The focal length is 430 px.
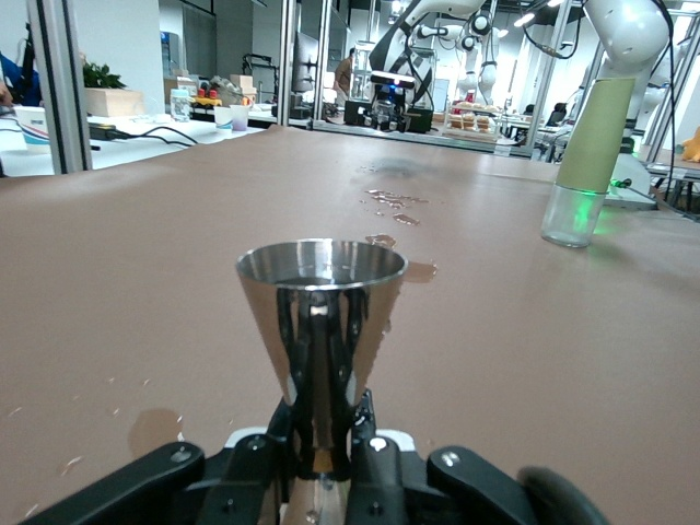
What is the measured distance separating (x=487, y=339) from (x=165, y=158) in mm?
826

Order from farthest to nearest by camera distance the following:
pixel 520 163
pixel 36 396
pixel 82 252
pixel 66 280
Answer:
pixel 520 163 > pixel 82 252 > pixel 66 280 > pixel 36 396

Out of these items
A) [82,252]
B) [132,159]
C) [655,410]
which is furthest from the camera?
[132,159]

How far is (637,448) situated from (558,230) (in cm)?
44.4

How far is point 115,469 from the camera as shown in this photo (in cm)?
20.1

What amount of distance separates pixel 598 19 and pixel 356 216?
70.5cm

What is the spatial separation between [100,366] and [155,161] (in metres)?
0.709

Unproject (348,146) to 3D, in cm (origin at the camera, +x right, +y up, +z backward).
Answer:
(-1.7, 41.6, -145.7)

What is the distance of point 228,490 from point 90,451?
16.2 cm

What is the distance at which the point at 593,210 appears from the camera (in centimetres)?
61.2

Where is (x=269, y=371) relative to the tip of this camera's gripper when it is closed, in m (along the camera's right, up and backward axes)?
(-0.046, -0.007, -0.119)

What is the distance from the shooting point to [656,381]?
0.322 metres

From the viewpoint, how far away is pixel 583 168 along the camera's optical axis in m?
0.594

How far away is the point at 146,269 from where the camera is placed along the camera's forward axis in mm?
404

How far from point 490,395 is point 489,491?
0.200 metres

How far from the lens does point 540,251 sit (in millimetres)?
592

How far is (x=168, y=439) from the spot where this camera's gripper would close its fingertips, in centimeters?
10.7

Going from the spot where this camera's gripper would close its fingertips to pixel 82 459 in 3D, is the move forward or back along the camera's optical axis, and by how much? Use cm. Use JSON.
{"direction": "forward", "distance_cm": 3.9}

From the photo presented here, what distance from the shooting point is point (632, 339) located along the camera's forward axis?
0.380 metres

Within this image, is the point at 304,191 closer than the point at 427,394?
No

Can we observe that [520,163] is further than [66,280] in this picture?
Yes

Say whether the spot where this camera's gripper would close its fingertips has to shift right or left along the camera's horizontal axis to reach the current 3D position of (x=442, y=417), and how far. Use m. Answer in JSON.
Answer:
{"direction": "right", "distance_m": 0.065}

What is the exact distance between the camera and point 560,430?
0.260 meters

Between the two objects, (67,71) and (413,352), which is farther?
(67,71)

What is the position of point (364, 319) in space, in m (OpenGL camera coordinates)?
(0.003, -0.013, -0.102)

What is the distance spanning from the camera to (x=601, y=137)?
573mm

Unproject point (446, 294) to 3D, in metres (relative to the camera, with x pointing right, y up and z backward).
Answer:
(0.094, -0.028, -0.427)
